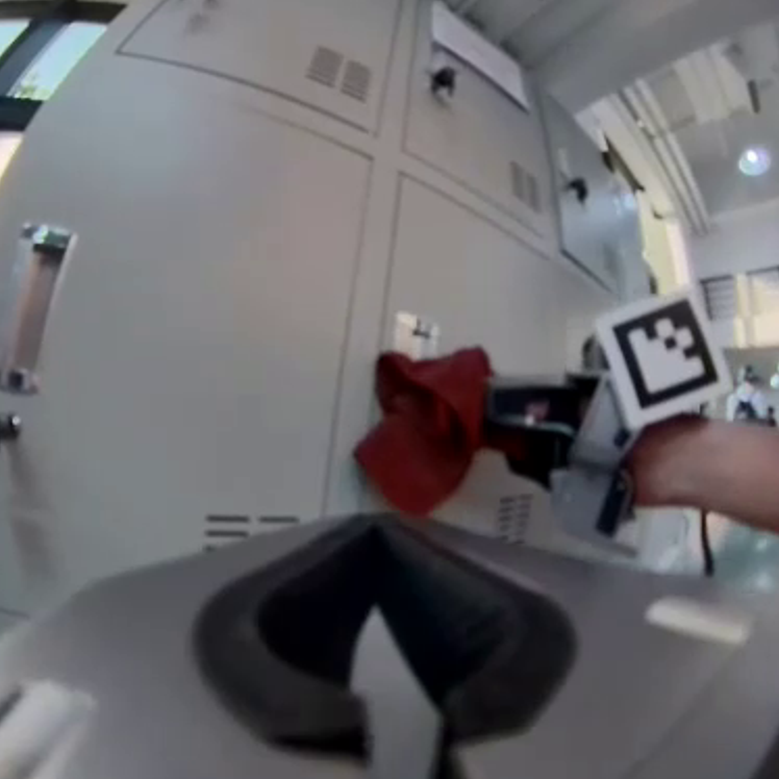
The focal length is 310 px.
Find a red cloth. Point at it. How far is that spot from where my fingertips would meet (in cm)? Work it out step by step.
Where the fingertips would meet: pixel (391, 504), depth: about 11.0 cm
Red cloth: pixel (419, 450), depth: about 22.7 cm
Ahead = object depth - fingertip depth = 22.7 - 11.0 = 11.7 cm
Right of the fingertips: about 2.9 cm
Down from the fingertips: about 1.4 cm
Straight-line distance = sqrt(ahead^2 + right^2 + down^2) = sqrt(11.7^2 + 2.9^2 + 1.4^2) = 12.1 cm
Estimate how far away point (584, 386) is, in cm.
16.7
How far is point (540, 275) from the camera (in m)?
0.388
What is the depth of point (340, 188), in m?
0.253
